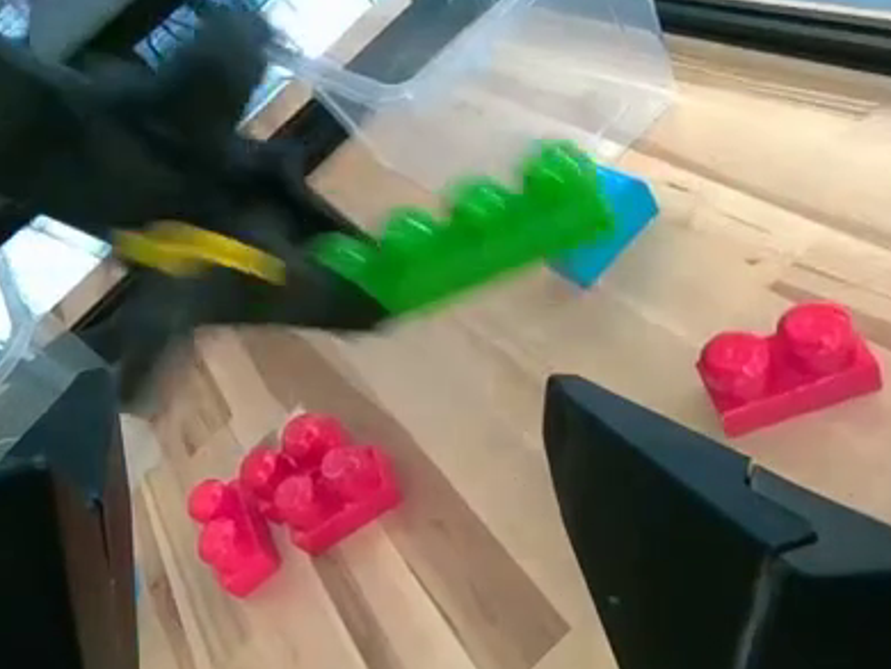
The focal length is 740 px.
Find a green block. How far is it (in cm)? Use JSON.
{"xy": [506, 229], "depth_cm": 28.3}
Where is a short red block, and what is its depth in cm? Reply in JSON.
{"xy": [775, 377], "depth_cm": 30.7}
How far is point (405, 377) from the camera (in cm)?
45.7
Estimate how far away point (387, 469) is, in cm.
40.8
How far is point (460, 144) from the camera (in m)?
0.41
